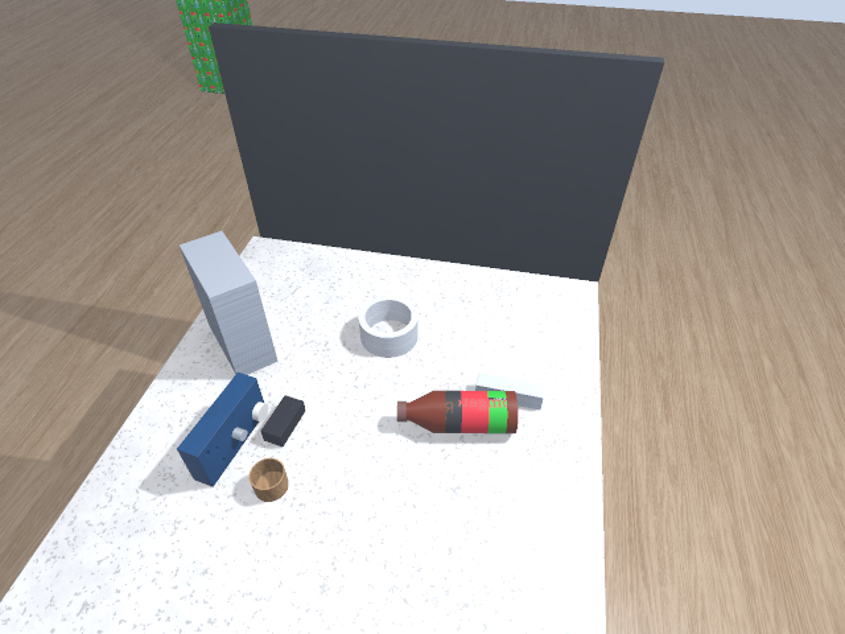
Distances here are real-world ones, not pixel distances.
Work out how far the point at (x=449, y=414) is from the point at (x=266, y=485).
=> About 0.265 m.
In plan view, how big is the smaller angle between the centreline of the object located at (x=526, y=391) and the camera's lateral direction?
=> About 14°.
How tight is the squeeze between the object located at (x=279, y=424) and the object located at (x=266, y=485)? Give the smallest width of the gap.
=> About 0.037 m.
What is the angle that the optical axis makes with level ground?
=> About 45°.
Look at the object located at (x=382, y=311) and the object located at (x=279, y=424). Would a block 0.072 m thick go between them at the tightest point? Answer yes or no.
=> Yes.
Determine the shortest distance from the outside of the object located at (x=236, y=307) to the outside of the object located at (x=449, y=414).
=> About 0.223 m.
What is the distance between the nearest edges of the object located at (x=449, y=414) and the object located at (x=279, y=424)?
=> About 0.139 m.
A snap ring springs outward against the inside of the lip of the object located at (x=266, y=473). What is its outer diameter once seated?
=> About 0.043 m.
